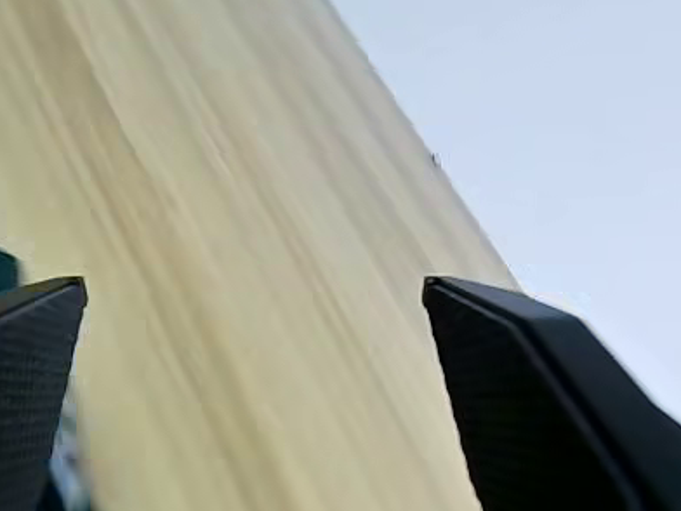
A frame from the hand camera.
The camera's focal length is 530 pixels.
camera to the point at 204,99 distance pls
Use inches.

Around 13.3 inches

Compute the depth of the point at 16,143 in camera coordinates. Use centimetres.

Around 19.7 centimetres

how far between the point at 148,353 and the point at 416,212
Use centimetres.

Around 38.6 centimetres

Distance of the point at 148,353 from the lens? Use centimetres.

Around 19.8 centimetres

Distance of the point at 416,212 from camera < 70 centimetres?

Yes

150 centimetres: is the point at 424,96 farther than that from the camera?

No

